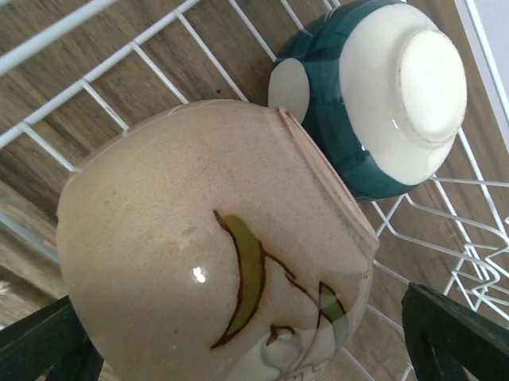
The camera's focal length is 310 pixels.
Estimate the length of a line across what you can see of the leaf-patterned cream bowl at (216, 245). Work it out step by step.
Actual size ≈ 7.9 cm
Opposite edges: (57, 240), (377, 240)
Size in pixels = 377 - 57 = 320 px
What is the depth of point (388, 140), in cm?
13.6
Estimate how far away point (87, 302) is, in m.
0.069
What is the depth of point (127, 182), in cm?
7.1
